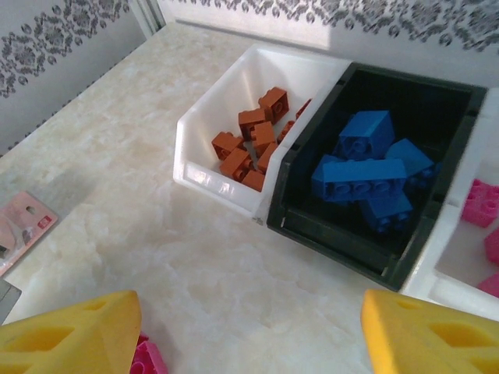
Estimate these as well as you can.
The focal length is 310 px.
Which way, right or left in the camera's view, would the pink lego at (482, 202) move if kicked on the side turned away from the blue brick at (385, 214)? Left
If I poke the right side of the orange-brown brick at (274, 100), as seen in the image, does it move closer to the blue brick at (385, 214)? No
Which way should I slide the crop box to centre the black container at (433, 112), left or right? Right
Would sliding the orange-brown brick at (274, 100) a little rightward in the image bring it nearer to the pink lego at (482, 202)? Yes
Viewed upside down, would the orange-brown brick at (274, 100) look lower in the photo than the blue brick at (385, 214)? Yes
